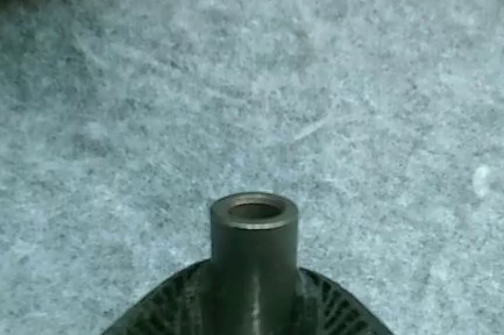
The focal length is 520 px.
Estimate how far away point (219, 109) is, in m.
0.154
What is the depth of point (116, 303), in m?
0.149
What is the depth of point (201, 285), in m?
0.113
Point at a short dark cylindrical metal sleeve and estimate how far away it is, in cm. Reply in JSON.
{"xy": [253, 225], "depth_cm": 10.4}
